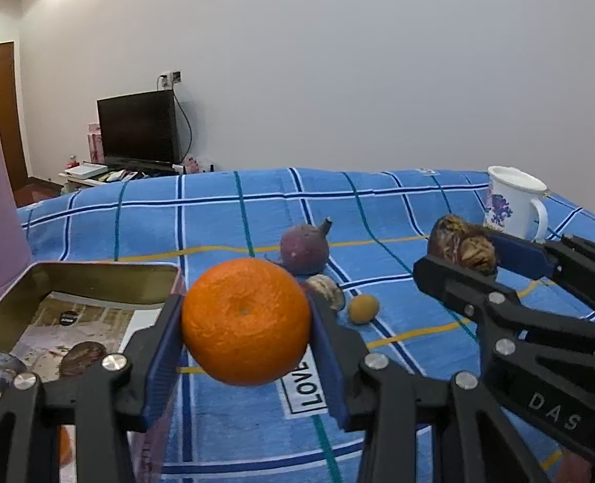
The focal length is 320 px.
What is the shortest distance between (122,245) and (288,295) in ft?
0.949

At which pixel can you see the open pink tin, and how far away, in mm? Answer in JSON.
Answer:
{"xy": [101, 269], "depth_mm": 223}

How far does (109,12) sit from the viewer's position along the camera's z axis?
153.2 cm

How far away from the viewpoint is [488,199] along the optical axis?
39.5cm

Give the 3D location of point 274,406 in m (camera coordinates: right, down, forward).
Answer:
(-0.011, 0.103, 0.177)

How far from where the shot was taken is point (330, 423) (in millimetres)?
167

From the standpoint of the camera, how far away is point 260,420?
0.546ft

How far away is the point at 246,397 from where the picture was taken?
0.182 meters

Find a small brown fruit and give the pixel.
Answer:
(324,290)

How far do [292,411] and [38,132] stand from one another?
3.973 meters

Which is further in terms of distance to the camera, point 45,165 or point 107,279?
point 45,165

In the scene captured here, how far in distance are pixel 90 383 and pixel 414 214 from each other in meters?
0.432

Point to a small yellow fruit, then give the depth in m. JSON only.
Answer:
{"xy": [364, 309], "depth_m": 0.247}

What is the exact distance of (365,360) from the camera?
0.082 metres

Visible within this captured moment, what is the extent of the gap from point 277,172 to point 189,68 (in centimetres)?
151.9

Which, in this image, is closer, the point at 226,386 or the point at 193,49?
the point at 226,386

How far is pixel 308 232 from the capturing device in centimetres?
30.3

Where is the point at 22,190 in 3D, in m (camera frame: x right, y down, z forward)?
(-3.437, -0.610, 2.800)

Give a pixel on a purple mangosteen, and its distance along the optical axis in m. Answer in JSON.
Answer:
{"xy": [305, 249], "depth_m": 0.298}

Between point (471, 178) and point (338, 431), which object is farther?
point (471, 178)

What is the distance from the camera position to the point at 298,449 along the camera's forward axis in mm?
150
